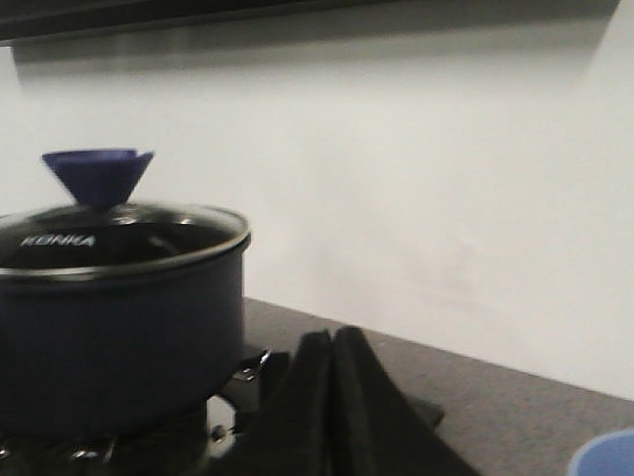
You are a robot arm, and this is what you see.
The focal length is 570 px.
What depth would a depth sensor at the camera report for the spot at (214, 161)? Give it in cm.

The depth of the spot at (214, 161) is 64.9 centimetres.

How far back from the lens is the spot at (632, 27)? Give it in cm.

The z-distance from the camera to the spot at (632, 27) is 39.9 centimetres.

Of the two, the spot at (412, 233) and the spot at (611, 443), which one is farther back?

Depth comparison of the spot at (412, 233) and the spot at (611, 443): the farther is the spot at (412, 233).

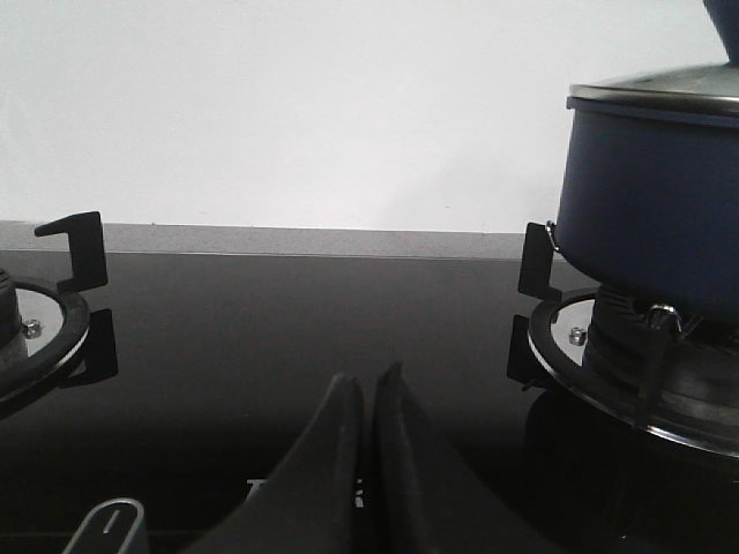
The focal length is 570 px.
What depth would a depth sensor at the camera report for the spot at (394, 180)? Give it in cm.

The depth of the spot at (394, 180) is 55.3 centimetres.

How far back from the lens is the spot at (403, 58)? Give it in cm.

The z-distance from the camera to the spot at (403, 58) is 51.6 centimetres.

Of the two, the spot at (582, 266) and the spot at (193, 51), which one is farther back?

Depth comparison of the spot at (582, 266) and the spot at (193, 51): the farther is the spot at (193, 51).

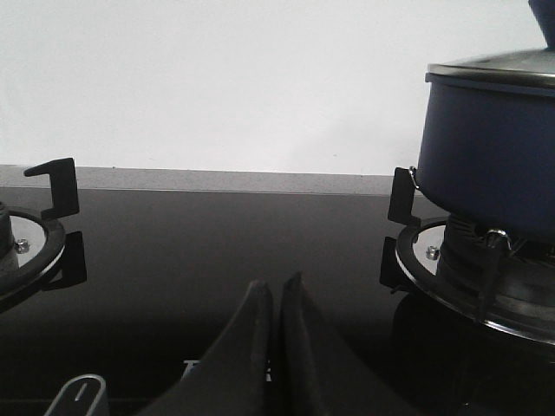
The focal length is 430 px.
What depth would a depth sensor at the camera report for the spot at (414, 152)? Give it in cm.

The depth of the spot at (414, 152) is 57.2 centimetres.

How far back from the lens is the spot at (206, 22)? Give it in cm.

The z-distance from the camera to the spot at (206, 22) is 49.9 centimetres.

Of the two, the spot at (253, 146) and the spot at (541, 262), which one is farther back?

Depth comparison of the spot at (253, 146) and the spot at (541, 262): the farther is the spot at (253, 146).

